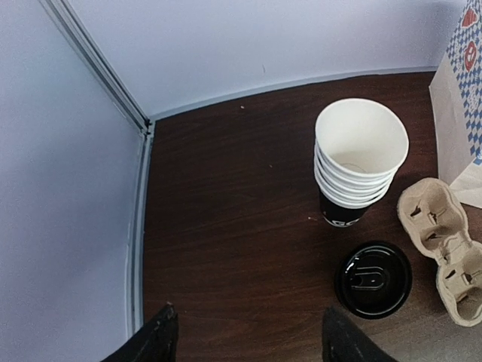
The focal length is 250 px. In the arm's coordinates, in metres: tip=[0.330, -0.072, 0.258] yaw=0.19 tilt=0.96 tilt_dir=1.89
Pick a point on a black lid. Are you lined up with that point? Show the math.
Black lid: pixel (373, 277)
Where the gripper would land if lowered straight down: (285, 320)
Gap right in the picture ≈ 0.110 m
Gap up in the picture ≈ 0.040 m
Picture right, in the arm's axes = (cos(yaw), sin(yaw)) = (cos(0.19), sin(0.19)) = (0.982, 0.189)
Picture up, in the arm's axes = (-sin(yaw), cos(yaw)) = (-0.189, 0.982)
Move = gap right × picture right + gap up × picture up = 0.110 × (0.982, 0.189) + 0.040 × (-0.189, 0.982) = (0.100, 0.060) m
Target = tip + move = (0.330, -0.072) + (0.100, 0.060) = (0.430, -0.012) m
Length of the move = √(0.100² + 0.060²) = 0.117 m
Lined up (within 0.02 m)? 0.117 ≥ 0.02, so no
